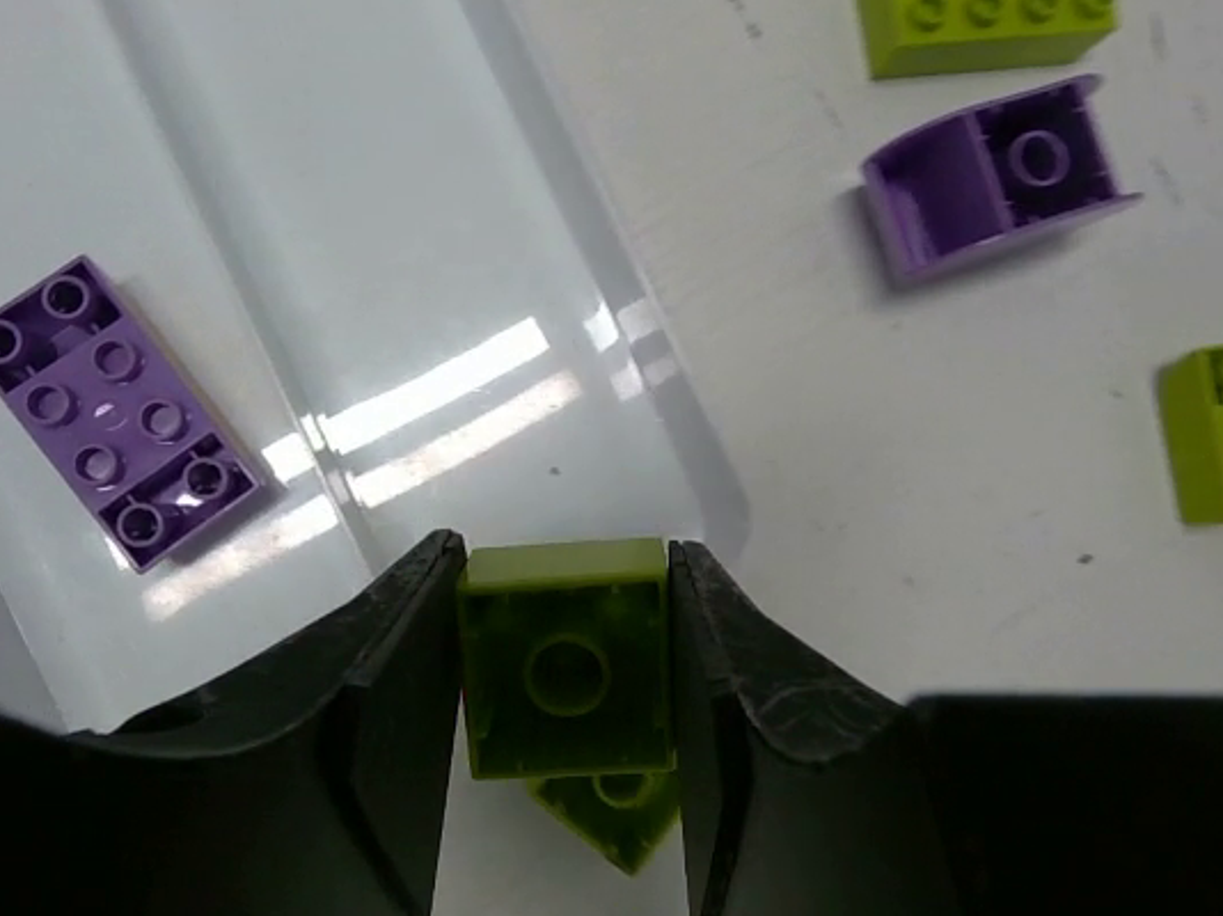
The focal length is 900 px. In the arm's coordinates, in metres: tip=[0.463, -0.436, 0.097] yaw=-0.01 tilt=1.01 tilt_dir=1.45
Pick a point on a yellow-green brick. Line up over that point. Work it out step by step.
Yellow-green brick: at (566, 690)
Spot straight below the gripper: (568, 558)
Gap right in the picture ~ -0.002 m
Gap up in the picture ~ -0.019 m
Picture right, in the arm's axes = (cos(yaw), sin(yaw)) = (cos(-0.01), sin(-0.01)) = (1.000, -0.010)
Picture up, in the arm's axes = (-sin(yaw), cos(yaw)) = (0.010, 1.000)
Move = gap right * picture right + gap up * picture up = -0.002 * (1.000, -0.010) + (-0.019) * (0.010, 1.000) = (-0.002, -0.019) m
New position = tip + move = (0.463, -0.436) + (-0.002, -0.019) = (0.461, -0.455) m
Distance to move = sqrt((-0.002)**2 + (-0.019)**2) = 0.019 m
Lined up before moving (within 0.02 m)? 0.019 < 0.02, so yes
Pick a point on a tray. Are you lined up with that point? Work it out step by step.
Tray: at (344, 106)
Spot straight below the gripper: (568, 558)
Gap right in the picture ~ -0.047 m
Gap up in the picture ~ 0.113 m
Picture right, in the arm's axes = (cos(yaw), sin(yaw)) = (cos(-0.01), sin(-0.01)) = (1.000, -0.010)
Picture up, in the arm's axes = (-sin(yaw), cos(yaw)) = (0.010, 1.000)
Move = gap right * picture right + gap up * picture up = -0.047 * (1.000, -0.010) + 0.113 * (0.010, 1.000) = (-0.046, 0.113) m
New position = tip + move = (0.463, -0.436) + (-0.046, 0.113) = (0.417, -0.323) m
Distance to move = sqrt((-0.046)**2 + 0.113**2) = 0.122 m
Lined up (within 0.02 m)? 0.122 >= 0.02, so no
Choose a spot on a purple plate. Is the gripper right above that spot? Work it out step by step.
Purple plate: at (111, 408)
Spot straight below the gripper: (568, 558)
Gap right in the picture ~ -0.091 m
Gap up in the picture ~ 0.032 m
Picture right, in the arm's axes = (cos(yaw), sin(yaw)) = (cos(-0.01), sin(-0.01)) = (1.000, -0.010)
Picture up, in the arm's axes = (-sin(yaw), cos(yaw)) = (0.010, 1.000)
Move = gap right * picture right + gap up * picture up = -0.091 * (1.000, -0.010) + 0.032 * (0.010, 1.000) = (-0.091, 0.033) m
New position = tip + move = (0.463, -0.436) + (-0.091, 0.033) = (0.372, -0.403) m
Distance to move = sqrt((-0.091)**2 + 0.033**2) = 0.097 m
Lined up (within 0.02 m)? 0.097 >= 0.02, so no
